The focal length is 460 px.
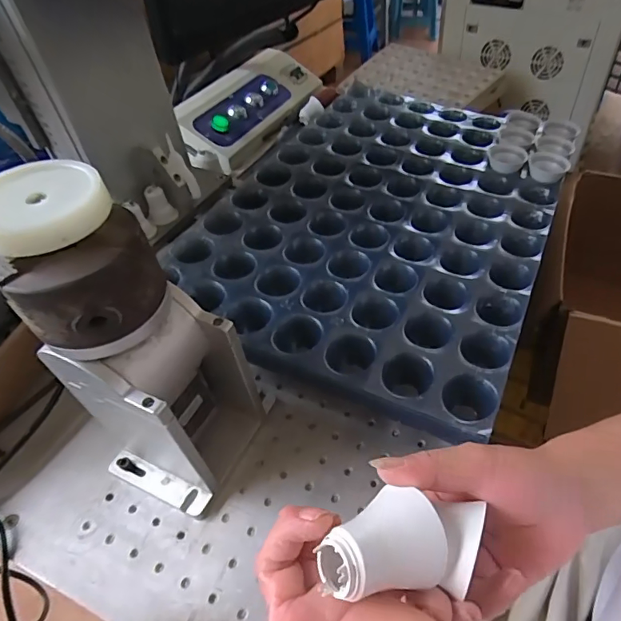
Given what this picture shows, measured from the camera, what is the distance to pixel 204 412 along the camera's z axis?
0.415 metres

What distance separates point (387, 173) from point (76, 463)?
1.543 feet

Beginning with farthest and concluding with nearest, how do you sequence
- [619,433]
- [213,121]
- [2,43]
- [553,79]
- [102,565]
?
[553,79] > [213,121] > [2,43] > [102,565] > [619,433]

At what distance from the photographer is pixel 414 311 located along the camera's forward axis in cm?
43.6

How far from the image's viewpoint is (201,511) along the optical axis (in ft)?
1.291

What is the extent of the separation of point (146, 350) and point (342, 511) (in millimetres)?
205

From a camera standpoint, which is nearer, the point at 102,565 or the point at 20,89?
the point at 102,565

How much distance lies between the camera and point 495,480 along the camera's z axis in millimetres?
244

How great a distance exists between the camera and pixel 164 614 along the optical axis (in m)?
0.355

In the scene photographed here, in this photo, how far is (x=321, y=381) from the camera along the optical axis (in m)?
0.403

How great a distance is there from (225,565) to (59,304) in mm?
238

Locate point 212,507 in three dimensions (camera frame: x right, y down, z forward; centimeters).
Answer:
(-7.6, 16.0, 39.9)

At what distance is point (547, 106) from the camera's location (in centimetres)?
184.8

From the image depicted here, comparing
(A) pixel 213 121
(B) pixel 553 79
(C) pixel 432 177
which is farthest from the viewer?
(B) pixel 553 79

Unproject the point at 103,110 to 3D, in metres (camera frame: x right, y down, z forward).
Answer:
(-0.207, -0.207, 0.502)

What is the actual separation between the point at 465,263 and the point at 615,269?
68.6cm

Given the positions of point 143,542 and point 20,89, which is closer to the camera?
point 143,542

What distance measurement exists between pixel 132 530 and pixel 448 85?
74.40 inches

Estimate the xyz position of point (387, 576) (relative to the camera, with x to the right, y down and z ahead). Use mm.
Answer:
(38, 125, 219)

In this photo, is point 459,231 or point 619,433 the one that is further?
point 459,231

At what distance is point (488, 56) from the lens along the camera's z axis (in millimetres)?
1798

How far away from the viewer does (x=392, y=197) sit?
0.568 meters

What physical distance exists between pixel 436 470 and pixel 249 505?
20.8 centimetres
